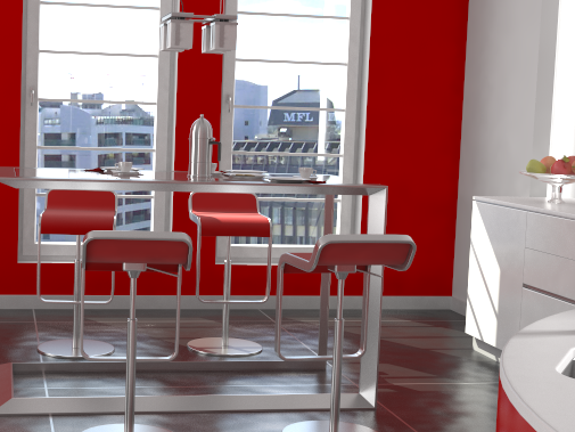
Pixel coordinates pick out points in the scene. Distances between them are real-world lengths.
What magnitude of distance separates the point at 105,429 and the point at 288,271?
98 cm

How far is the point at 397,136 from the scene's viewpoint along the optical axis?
697 centimetres

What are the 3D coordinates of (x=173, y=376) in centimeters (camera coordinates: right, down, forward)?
(-56, 79, 494)

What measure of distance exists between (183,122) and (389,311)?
1.90m

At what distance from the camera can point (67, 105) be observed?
646 cm

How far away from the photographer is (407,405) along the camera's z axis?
15.4ft

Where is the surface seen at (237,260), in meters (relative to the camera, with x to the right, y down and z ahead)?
(-0.34, 0.30, 6.89)

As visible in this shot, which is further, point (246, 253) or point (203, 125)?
point (246, 253)

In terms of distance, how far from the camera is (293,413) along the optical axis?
445cm

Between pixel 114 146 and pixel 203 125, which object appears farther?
pixel 114 146

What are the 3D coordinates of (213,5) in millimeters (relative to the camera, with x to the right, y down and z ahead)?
(-480, -1368, 6532)

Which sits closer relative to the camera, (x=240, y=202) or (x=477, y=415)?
(x=477, y=415)

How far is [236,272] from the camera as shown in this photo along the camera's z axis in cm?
676

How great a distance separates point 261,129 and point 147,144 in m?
0.78

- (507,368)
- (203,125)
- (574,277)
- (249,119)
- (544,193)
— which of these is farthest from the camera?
(249,119)

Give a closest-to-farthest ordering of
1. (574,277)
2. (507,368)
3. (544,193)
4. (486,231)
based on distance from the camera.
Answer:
(507,368) → (574,277) → (486,231) → (544,193)

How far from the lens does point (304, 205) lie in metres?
6.97

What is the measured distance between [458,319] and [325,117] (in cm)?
160

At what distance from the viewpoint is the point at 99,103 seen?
6.51 metres

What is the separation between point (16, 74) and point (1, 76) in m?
0.09

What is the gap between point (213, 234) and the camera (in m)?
5.35

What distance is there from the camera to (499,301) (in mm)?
5565

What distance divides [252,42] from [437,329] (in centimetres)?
222
